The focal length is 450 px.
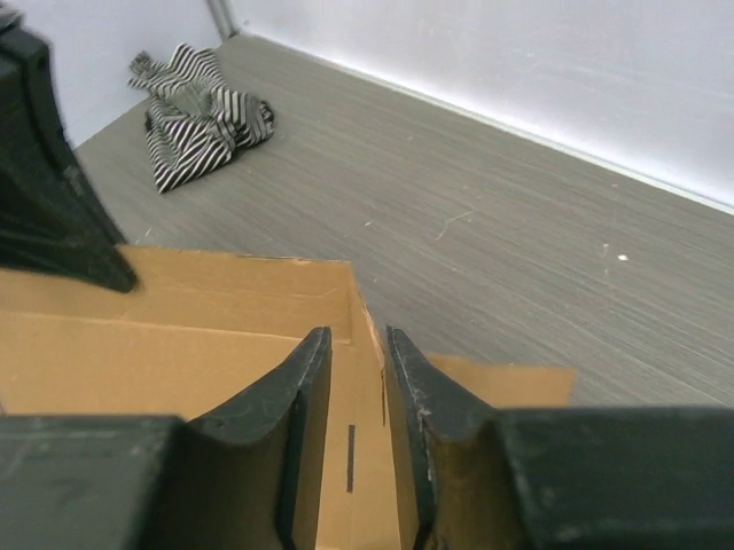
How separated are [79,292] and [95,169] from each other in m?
0.488

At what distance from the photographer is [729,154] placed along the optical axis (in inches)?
17.31

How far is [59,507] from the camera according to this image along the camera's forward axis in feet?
0.100

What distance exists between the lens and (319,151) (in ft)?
1.918

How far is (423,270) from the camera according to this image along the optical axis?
0.463 m

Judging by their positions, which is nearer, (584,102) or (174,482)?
(174,482)

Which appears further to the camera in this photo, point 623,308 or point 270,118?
point 270,118

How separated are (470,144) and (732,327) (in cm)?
32.5

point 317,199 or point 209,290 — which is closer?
point 209,290

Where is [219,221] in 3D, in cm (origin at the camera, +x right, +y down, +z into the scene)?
(-17.0, -7.0, 54.1)

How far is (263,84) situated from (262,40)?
0.130 meters

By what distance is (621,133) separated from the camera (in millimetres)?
493

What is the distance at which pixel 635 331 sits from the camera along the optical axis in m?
0.398

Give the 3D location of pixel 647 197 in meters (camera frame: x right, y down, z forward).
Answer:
(0.305, -0.088, 0.475)

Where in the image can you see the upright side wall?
(379, 378)

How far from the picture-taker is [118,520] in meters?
0.031

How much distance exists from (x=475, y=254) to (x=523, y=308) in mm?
76

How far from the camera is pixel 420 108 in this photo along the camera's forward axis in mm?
604
